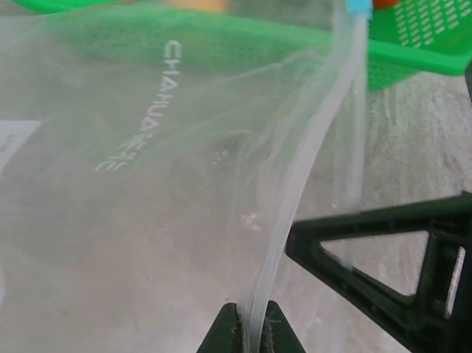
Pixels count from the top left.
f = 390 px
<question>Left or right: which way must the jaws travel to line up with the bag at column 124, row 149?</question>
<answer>Left</answer>
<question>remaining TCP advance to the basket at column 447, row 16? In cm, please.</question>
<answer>29.4 centimeters</answer>
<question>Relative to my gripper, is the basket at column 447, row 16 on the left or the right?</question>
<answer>Right</answer>
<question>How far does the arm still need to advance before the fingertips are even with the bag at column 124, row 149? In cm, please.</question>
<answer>20.0 centimeters</answer>
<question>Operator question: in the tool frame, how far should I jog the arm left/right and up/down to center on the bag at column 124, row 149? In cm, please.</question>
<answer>Left: 9.2 centimeters and down: 3.4 centimeters</answer>
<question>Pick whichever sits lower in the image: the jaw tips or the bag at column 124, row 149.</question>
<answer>The jaw tips</answer>
